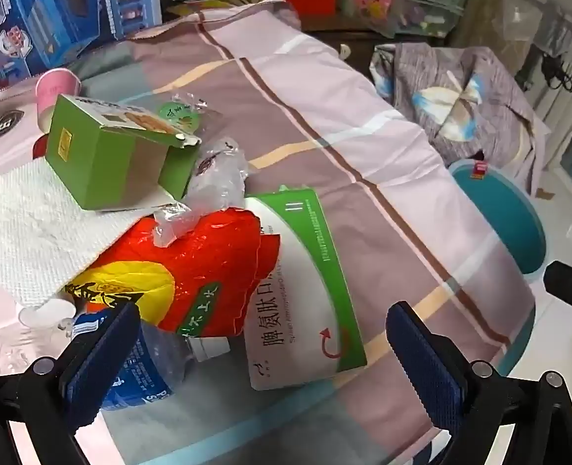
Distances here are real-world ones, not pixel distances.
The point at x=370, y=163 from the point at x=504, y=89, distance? Approximately 0.499 metres.
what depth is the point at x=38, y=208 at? Somewhere near 0.165 metres.
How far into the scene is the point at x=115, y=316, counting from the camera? Maybe 0.087 metres.
